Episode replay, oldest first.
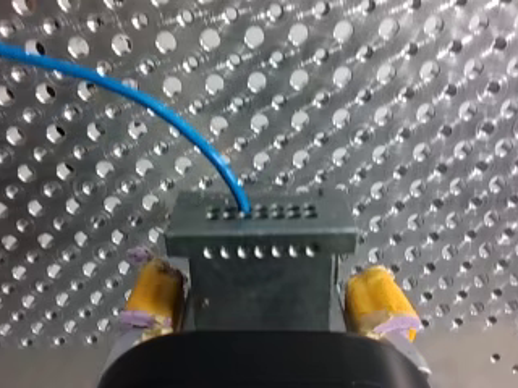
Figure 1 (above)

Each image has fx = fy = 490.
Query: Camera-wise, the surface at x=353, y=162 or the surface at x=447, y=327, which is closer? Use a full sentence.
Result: The surface at x=353, y=162 and the surface at x=447, y=327 differ in depth, and the closer of them is the surface at x=353, y=162.
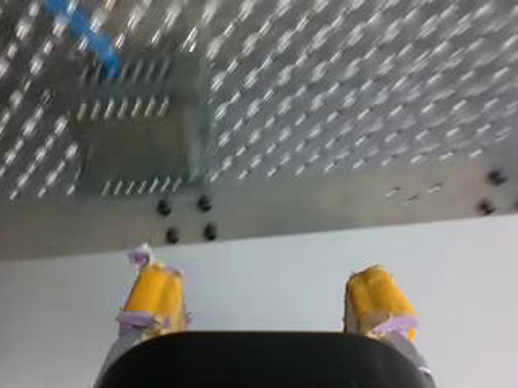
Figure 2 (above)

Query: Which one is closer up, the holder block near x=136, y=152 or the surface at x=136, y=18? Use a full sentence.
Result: Checking the holder block near x=136, y=152 against the surface at x=136, y=18, the one with less depth is the surface at x=136, y=18.
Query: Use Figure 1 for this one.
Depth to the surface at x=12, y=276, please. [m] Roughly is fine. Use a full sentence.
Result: The surface at x=12, y=276 lies at roughly 0.28 m from the camera.
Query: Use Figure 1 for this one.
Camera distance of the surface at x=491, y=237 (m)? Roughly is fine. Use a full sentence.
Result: The distance between the lens and the surface at x=491, y=237 is 0.26 m.
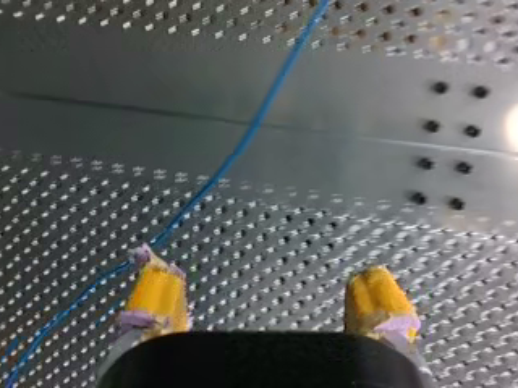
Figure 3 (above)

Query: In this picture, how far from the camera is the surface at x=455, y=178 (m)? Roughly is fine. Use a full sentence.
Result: The distance between the lens and the surface at x=455, y=178 is 0.40 m.
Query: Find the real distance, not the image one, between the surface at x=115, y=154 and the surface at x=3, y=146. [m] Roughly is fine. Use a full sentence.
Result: Measured point to point, the surface at x=115, y=154 and the surface at x=3, y=146 are 0.11 m apart.
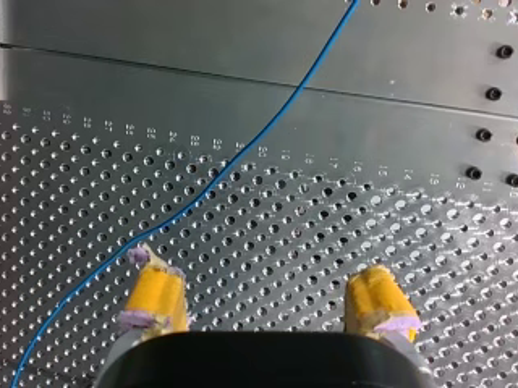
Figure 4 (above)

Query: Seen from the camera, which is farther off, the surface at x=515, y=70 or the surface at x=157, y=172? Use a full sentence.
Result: Comparing the surface at x=157, y=172 and the surface at x=515, y=70, the more distant object is the surface at x=157, y=172.
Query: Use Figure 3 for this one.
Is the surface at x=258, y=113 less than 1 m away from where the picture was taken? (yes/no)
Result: Yes
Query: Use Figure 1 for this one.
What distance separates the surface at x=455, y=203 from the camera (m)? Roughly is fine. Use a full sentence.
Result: Measured from the camera, the surface at x=455, y=203 is 0.26 m away.
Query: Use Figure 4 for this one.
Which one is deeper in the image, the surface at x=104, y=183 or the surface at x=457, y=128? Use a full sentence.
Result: Of the pair the surface at x=457, y=128 and the surface at x=104, y=183, the one farther out is the surface at x=104, y=183.
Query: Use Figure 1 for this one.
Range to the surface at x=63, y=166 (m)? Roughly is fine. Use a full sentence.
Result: From the lens, the surface at x=63, y=166 is about 0.25 m away.
